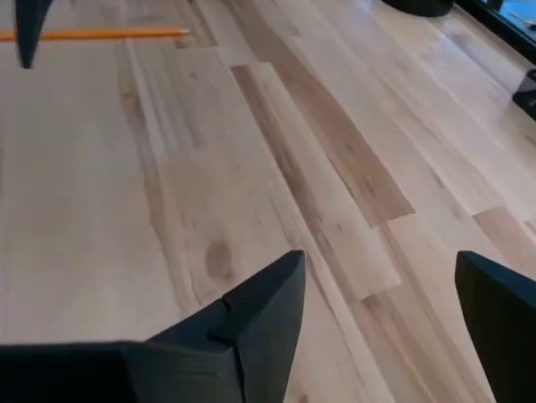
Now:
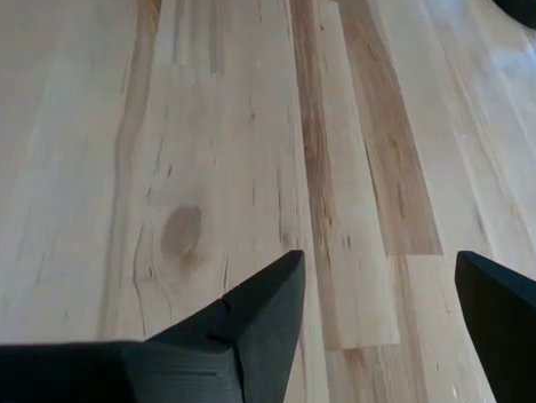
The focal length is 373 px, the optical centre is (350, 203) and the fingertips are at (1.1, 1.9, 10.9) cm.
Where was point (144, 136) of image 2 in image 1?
[168, 208]
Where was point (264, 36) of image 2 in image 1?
[225, 109]
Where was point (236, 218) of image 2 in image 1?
[251, 238]
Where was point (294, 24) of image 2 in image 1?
[243, 91]
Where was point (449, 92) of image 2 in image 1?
[383, 95]
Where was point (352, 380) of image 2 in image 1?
[375, 318]
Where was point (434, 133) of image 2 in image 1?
[380, 129]
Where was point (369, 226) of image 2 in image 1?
[351, 211]
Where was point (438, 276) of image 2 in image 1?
[416, 227]
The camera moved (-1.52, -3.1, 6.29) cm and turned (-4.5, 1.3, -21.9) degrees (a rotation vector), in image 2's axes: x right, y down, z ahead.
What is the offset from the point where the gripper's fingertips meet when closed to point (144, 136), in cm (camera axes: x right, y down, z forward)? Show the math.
Same point in image 1: (168, 208)
Lens distortion: small
Corrected for the turn = (168, 208) rotated by (4.5, -1.3, 21.9) degrees = (173, 108)
Parallax in x = 173 − 144 = 29 px
Pixels from centre = 173 − 350 = -177 px
Depth = (focal length × move right − pixels from centre × move ahead) / parallax = (373 × (-1.52) − (-177) × 6.29) / 29 = (-566.96 − (-1113.33)) / 29 = 546.37 / 29 = 18.8 cm
Right of the camera = (x − centre x) × depth / focal length = (144 − 350) × 18.8 / 373 = -10.4 cm
Down from the camera = (y − centre y) × depth / focal length = (136 − 203) × 18.8 / 373 = -3.4 cm
From the fingertips = (right, down, depth) − fingertips = (-10.4, -3.4, 18.8) − (1.1, 1.9, 10.9) = (-11.5, -5.3, 7.9) cm
Would closing now pinch that exact spot? no
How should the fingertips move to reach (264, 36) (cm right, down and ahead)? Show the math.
Same point in image 1: (225, 109)
Lens distortion: small
Corrected for the turn = (225, 109) rotated by (4.5, -1.3, 21.9) degrees = (263, 34)
Parallax in y = 34 − 36 = -2 px, too small to triangulate
Depth ≈ 26.1 cm
Right of the camera = (x − centre x) × depth / focal length = (264 − 350) × 26.1 / 373 = -6.0 cm
Down from the camera = (y − centre y) × depth / focal length = (36 − 203) × 26.1 / 373 = -11.7 cm
From the fingertips = (right, down, depth) − fingertips = (-6.0, -11.7, 26.1) − (1.1, 1.9, 10.9) = (-7.1, -13.6, 15.2) cm
Would closing now pinch that exact spot? no
